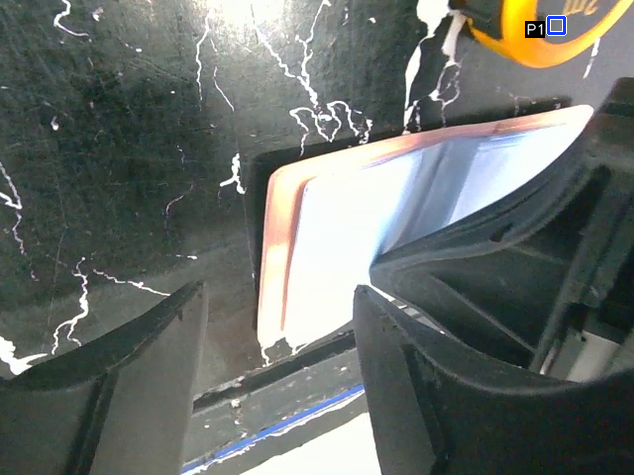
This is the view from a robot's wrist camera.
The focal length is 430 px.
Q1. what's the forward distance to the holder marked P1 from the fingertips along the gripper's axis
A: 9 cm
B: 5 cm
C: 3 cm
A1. B

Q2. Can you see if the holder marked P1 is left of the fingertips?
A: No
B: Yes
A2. A

